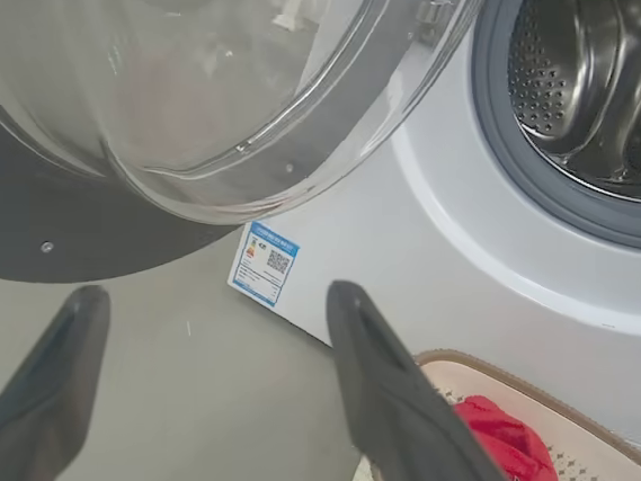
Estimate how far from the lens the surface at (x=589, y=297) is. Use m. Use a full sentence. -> Seen from the camera, the surface at (x=589, y=297) lies at a depth of 0.569 metres.
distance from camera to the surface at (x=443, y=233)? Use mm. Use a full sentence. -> From the viewpoint of this photo, the surface at (x=443, y=233) is 575 millimetres away.
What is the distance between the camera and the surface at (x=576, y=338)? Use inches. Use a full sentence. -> The surface at (x=576, y=338) sits 22.7 inches from the camera.
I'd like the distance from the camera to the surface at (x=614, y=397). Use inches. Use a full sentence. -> In this image, the depth of the surface at (x=614, y=397) is roughly 23.3 inches.
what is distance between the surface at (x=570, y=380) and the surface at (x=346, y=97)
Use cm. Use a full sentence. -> From the surface at (x=570, y=380) to the surface at (x=346, y=97) it is 38.9 centimetres.
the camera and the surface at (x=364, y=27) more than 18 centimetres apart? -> yes
